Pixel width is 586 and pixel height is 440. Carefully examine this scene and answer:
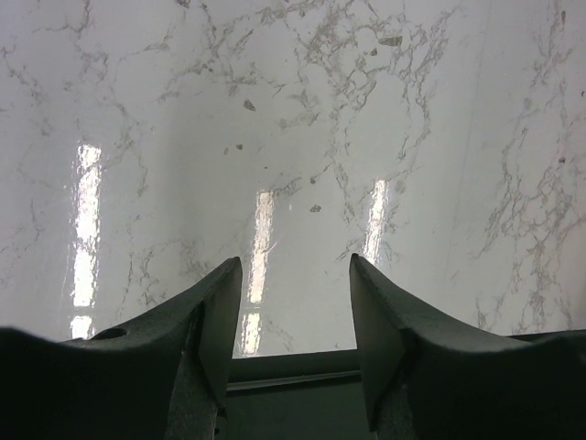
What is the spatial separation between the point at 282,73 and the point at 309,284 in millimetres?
185

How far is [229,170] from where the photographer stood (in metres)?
0.288

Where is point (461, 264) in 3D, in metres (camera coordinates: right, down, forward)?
(0.184, 0.048, 0.402)

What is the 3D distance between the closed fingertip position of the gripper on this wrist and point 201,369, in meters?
0.067

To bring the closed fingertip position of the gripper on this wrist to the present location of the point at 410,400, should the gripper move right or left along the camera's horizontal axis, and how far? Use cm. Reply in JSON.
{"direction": "right", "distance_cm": 2.4}

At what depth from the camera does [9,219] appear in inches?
9.37

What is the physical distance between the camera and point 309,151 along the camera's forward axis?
1.023 ft

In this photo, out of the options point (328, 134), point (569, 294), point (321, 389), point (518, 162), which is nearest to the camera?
point (328, 134)

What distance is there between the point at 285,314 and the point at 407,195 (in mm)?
168

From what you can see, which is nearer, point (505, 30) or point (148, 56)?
point (148, 56)

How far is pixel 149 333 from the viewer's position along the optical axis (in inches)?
2.92

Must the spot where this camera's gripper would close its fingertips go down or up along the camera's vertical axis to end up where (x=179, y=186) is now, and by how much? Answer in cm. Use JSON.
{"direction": "up", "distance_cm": 4.5}

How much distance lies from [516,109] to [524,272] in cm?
20.0

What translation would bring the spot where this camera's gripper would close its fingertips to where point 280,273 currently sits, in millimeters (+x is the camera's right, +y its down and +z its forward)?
(-14, 28, 170)

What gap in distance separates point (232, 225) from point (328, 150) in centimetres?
10.7

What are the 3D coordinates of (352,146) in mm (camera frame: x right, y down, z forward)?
(49, -68, 327)

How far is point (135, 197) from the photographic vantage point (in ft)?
0.871

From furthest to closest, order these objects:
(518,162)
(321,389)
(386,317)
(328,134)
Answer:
(518,162), (321,389), (328,134), (386,317)

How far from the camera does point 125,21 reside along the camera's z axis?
0.805 ft

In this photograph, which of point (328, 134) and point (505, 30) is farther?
point (505, 30)

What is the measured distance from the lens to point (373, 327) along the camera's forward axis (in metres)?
0.103

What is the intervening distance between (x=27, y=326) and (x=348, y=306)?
26.2cm

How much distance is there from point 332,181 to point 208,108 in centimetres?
12.3

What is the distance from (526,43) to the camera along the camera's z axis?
0.388 meters

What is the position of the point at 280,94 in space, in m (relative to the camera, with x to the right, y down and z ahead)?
(-0.014, -0.104, 0.294)

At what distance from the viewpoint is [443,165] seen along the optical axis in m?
0.370
